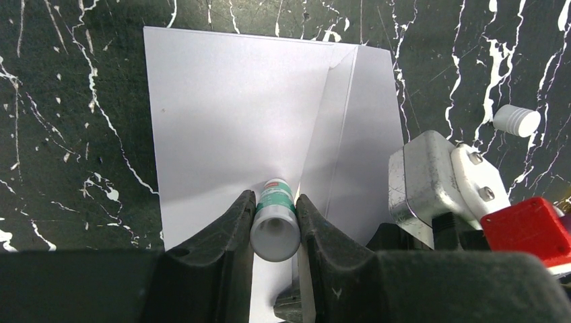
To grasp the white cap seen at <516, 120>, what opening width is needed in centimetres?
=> About 1.9 cm across.
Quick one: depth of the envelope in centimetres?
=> It's 16.2 cm away.
